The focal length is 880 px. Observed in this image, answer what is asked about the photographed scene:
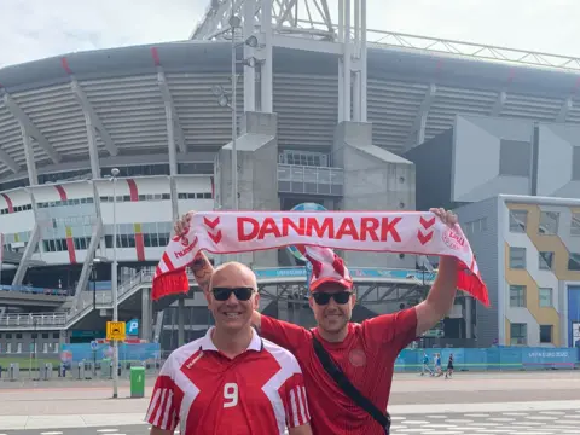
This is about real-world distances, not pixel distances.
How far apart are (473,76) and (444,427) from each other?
61685mm

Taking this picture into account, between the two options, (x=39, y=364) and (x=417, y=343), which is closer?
(x=39, y=364)

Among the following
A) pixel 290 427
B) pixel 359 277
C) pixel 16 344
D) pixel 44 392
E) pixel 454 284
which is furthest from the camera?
pixel 16 344

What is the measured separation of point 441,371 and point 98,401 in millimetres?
22557

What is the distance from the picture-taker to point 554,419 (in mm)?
22862

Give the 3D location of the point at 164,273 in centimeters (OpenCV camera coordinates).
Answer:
(-86, 39, 612)

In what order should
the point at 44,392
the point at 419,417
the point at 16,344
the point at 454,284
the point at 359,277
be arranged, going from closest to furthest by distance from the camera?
1. the point at 454,284
2. the point at 419,417
3. the point at 44,392
4. the point at 359,277
5. the point at 16,344

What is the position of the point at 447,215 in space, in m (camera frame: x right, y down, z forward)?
(1.10, -0.01, 6.14)

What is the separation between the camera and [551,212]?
65.5 meters

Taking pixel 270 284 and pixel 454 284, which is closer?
pixel 454 284

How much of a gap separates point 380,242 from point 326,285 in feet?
2.83

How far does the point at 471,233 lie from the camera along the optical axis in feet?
223

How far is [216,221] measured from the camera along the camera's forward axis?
6239mm

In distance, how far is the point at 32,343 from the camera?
72.2 meters

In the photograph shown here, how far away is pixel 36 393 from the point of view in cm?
3759

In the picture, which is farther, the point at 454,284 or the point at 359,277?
the point at 359,277

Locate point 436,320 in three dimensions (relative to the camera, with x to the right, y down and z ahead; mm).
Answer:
(979, 689, 5865)

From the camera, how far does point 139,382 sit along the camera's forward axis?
3321cm

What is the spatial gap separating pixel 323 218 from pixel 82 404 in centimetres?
2571

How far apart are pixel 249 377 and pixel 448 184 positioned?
69.3 metres

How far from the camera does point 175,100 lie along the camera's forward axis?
7945cm

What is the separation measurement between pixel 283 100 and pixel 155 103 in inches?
457

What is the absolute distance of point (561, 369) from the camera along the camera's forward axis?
56.3m
